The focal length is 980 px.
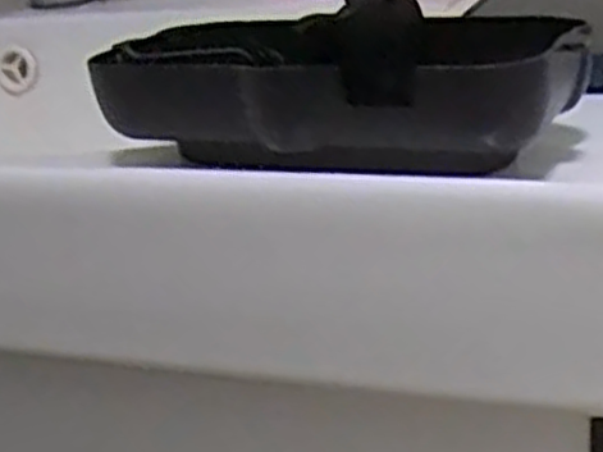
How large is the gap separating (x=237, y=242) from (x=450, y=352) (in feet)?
0.145

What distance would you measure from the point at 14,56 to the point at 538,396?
47.9 centimetres

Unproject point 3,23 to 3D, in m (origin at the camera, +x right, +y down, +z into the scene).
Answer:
(-0.181, -0.123, 0.597)

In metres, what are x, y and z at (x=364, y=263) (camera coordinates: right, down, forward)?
(0.011, 0.007, 0.173)

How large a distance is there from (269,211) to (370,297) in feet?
0.079

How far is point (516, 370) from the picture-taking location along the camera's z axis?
0.166 m

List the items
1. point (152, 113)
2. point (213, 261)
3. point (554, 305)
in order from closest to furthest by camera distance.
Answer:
point (554, 305) → point (213, 261) → point (152, 113)

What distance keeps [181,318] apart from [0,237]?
40mm

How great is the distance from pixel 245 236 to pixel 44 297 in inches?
1.78

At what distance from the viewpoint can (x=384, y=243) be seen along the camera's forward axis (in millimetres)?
170

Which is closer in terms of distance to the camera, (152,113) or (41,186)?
(41,186)

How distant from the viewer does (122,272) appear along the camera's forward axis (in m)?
0.191

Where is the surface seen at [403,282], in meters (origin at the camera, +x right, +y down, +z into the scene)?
(0.018, 0.010, 0.170)

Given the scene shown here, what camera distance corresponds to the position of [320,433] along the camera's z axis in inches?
7.94

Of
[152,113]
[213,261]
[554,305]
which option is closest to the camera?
[554,305]

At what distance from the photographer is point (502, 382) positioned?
0.168 metres

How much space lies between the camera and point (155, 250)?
187 millimetres

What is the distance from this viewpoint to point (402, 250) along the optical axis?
169 millimetres

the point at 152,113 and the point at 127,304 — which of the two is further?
the point at 152,113

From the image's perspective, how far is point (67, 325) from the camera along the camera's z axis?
0.647 ft

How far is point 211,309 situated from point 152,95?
2.40 inches

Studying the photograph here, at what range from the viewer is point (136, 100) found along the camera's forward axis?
8.89 inches

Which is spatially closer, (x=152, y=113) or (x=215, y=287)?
(x=215, y=287)
